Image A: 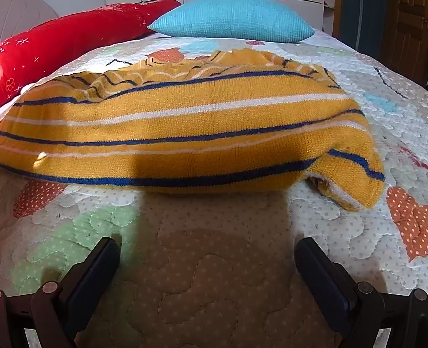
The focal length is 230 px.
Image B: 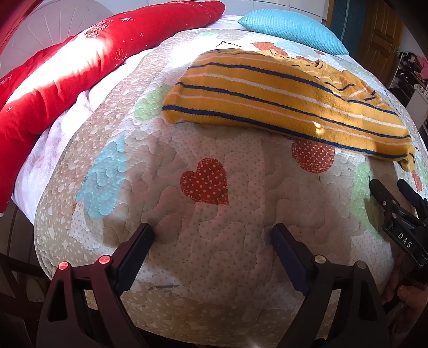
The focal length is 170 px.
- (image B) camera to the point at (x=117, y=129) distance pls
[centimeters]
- The camera is 17.9 centimeters from the point at (x=117, y=129).
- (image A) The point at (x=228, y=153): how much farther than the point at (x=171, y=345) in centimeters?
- My estimate is 4.6 centimeters.
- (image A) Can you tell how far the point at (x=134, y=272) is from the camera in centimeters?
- Roughly 9.5 centimeters from the viewpoint.
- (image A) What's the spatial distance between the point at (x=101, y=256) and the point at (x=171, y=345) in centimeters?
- The distance is about 4.8 centimeters.
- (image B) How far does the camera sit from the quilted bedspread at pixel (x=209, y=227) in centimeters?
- Close to 11.6 centimeters.
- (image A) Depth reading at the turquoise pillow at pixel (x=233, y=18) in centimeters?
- Its depth is about 47.3 centimeters.
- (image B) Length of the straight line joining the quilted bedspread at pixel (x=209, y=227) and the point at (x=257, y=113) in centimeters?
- I'd say 11.7 centimeters.
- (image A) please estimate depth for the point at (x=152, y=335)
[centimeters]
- Roughly 7.3 centimeters from the viewpoint.
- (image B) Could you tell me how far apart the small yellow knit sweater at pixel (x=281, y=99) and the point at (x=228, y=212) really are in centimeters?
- Roughly 13.9 centimeters.
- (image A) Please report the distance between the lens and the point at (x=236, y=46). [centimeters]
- Maybe 42.7 centimeters.
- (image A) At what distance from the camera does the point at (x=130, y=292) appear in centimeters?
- Roughly 8.7 centimeters from the viewpoint.
